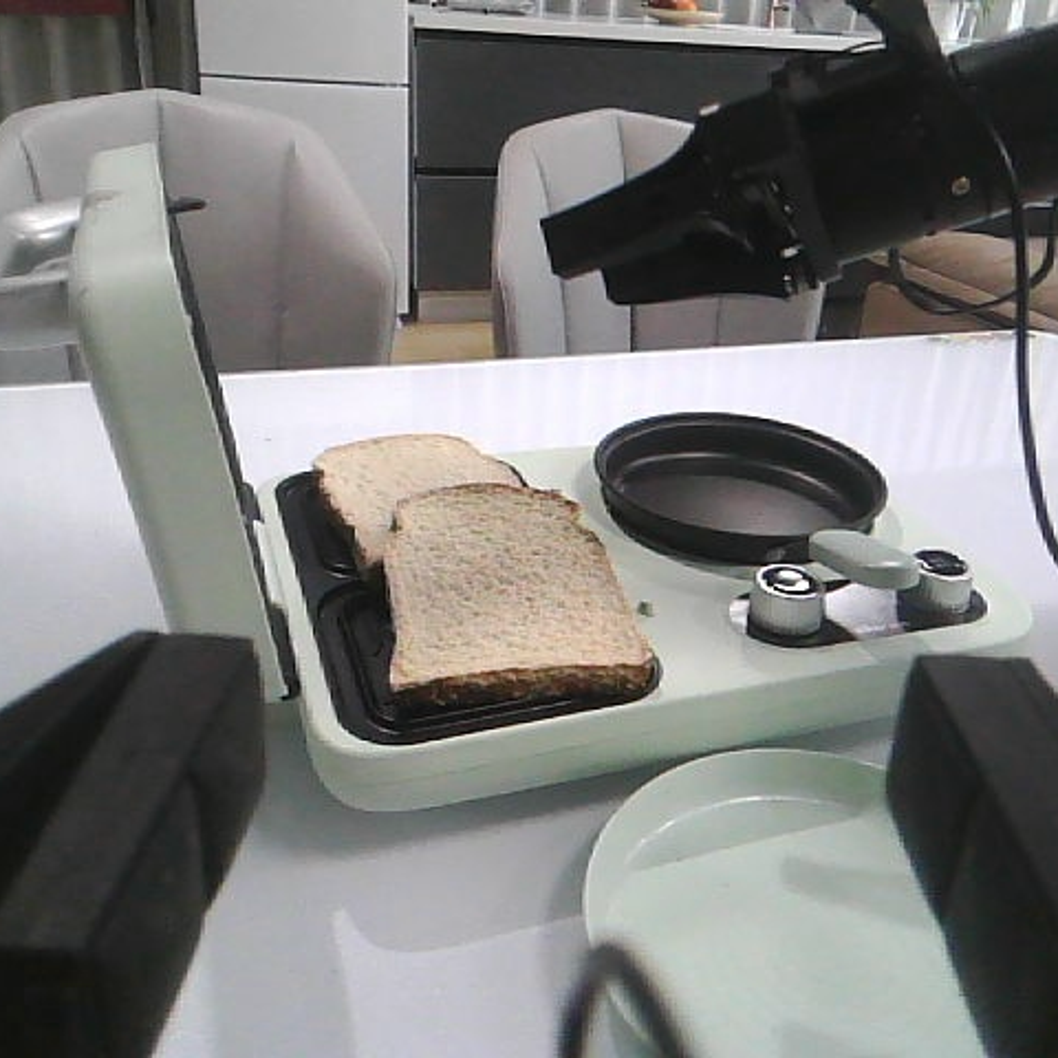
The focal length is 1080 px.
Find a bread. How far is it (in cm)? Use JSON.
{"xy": [512, 611], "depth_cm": 46.1}
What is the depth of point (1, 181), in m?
1.173
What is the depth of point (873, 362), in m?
1.061
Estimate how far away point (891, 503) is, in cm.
63.3
